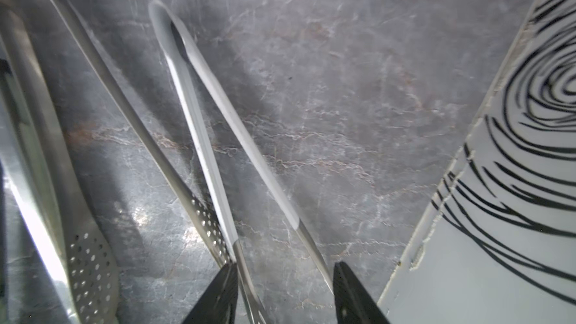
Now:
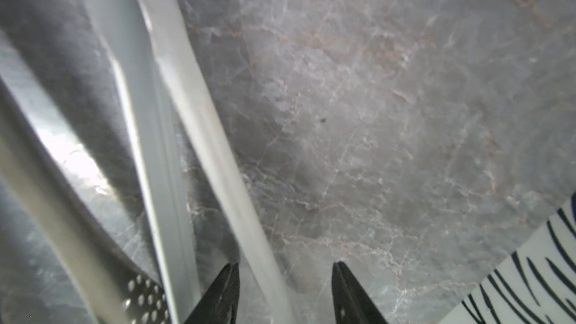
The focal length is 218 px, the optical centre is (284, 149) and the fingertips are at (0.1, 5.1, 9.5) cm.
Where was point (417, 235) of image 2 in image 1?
[376, 149]
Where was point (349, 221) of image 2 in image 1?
[324, 145]
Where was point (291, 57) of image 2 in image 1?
[263, 44]
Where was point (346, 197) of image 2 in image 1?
[318, 127]
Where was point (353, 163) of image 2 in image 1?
[316, 103]
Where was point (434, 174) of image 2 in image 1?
[373, 102]
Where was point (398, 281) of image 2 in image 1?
[373, 188]
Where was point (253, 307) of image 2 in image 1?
[273, 222]
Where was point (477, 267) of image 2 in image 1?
[431, 170]
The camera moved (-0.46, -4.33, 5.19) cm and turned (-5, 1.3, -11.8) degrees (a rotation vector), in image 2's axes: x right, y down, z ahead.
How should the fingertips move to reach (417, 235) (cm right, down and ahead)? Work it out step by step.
Same point in image 1: (376, 149)
Lens distortion: small
Without the rotation = (376, 149) rotated by (5, -1.3, 11.8) degrees = (370, 148)
Parallax in y = 148 - 235 = -87 px
Pixels from centre = 148 - 149 = -1 px
Depth = (focal length * move down - pixels from centre * move ahead) / parallax = (218 * (-4.33) - (-1) * 5.19) / (-87) = (-943.94 - (-5.19)) / (-87) = -938.75 / (-87) = 10.8 cm
Right of the camera ~ 6.7 cm
Down from the camera ~ 4.0 cm
From the fingertips = (right, down, depth) - fingertips = (6.7, 4.0, 10.8) - (0.1, 5.1, 9.5) = (6.6, -1.1, 1.3) cm
If I closed now, would that point be between the fingertips? no
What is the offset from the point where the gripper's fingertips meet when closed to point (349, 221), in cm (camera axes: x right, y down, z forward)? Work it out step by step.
Same point in image 1: (324, 145)
Lens distortion: small
Without the rotation = (324, 145) rotated by (5, -1.3, 11.8) degrees = (321, 134)
Parallax in y = 134 - 221 = -87 px
Pixels from centre = 134 - 149 = -15 px
Depth = (focal length * move down - pixels from centre * move ahead) / parallax = (218 * (-4.33) - (-15) * 5.19) / (-87) = (-943.94 - (-77.85)) / (-87) = -866.09 / (-87) = 10.0 cm
Right of the camera ~ 3.0 cm
Down from the camera ~ 3.1 cm
From the fingertips = (right, down, depth) - fingertips = (3.0, 3.1, 10.0) - (0.1, 5.1, 9.5) = (2.9, -2.0, 0.5) cm
If I closed now, would that point be between the fingertips? maybe
